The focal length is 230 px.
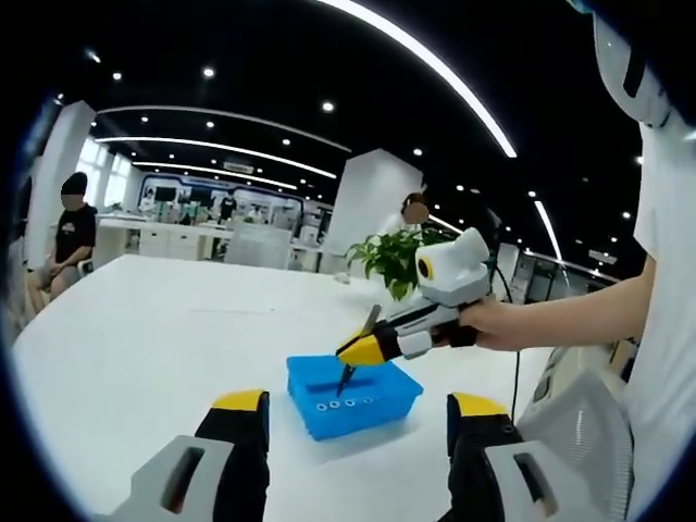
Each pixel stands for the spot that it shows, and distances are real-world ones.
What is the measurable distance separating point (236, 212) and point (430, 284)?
5.066 m

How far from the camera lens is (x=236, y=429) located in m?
0.064

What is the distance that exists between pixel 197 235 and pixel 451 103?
3.019 m

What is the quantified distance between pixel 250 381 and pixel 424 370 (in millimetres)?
347

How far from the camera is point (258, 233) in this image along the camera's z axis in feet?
5.010

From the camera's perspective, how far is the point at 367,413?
9.57 inches

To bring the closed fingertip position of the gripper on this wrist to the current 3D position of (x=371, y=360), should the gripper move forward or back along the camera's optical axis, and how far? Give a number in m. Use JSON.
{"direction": "forward", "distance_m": 0.107}

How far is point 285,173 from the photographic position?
443.8cm

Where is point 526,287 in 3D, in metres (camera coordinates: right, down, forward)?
(3.956, 0.106, 4.446)

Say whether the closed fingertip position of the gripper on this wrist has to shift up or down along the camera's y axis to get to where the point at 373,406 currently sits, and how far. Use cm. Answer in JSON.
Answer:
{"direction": "down", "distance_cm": 8.6}

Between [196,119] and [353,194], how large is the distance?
3.094m

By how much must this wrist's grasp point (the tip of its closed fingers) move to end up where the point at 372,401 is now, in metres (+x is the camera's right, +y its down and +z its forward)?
(0.010, 0.078, 0.123)

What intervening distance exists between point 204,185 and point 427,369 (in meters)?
5.319

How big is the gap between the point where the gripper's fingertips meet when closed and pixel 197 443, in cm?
8.9

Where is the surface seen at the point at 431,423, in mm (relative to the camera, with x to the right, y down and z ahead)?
(106, 212, 288)

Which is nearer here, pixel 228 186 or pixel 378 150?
pixel 378 150

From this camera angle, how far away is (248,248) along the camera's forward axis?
1489 mm

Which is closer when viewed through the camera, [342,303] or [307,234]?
[342,303]

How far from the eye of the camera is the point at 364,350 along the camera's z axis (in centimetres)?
22.3

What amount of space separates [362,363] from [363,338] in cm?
2.7

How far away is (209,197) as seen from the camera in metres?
3.870

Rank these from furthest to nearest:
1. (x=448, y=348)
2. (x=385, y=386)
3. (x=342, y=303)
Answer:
(x=342, y=303), (x=448, y=348), (x=385, y=386)

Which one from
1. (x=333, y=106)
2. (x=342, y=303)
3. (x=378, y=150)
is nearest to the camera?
(x=342, y=303)

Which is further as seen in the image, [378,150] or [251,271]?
[378,150]

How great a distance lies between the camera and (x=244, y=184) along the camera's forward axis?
4.163 m

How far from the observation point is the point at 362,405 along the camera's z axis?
23.3 centimetres

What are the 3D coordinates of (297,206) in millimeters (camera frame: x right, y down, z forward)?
(-1392, -1691, 4704)
